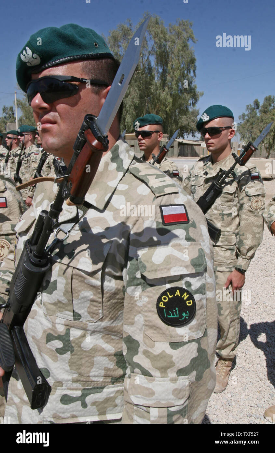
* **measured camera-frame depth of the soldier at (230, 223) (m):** 2.82
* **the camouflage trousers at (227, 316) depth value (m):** 2.74
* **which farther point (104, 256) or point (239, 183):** point (239, 183)
